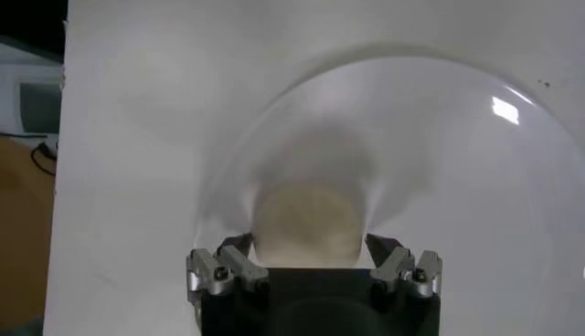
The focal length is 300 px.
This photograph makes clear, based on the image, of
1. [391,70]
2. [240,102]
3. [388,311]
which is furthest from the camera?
[240,102]

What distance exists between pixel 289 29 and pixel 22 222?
3.654 ft

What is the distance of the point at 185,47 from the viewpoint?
25.0 cm

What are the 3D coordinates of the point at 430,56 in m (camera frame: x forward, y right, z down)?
(0.253, 0.113, -0.097)

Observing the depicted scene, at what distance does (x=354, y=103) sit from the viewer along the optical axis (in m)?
0.233

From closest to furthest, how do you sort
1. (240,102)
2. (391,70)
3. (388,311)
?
(388,311), (391,70), (240,102)

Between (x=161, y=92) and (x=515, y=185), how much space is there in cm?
29.8

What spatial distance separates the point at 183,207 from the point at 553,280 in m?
0.303

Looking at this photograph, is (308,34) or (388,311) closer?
(388,311)

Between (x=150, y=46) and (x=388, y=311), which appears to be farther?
(x=150, y=46)

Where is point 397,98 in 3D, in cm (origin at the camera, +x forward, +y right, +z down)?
(23.4, 7.8, -5.7)

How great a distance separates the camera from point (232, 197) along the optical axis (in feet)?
0.739

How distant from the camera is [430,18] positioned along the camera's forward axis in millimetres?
255

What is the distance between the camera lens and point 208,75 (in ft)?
0.818

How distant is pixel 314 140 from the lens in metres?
0.235

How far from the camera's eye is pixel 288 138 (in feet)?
0.756

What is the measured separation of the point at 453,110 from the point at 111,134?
0.276 m

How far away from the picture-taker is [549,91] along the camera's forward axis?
0.255m

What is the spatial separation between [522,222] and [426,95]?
0.130 metres

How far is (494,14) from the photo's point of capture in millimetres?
256

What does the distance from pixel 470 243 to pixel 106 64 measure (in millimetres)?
332

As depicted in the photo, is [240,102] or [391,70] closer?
[391,70]

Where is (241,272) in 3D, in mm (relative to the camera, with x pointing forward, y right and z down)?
(154, -27, 51)
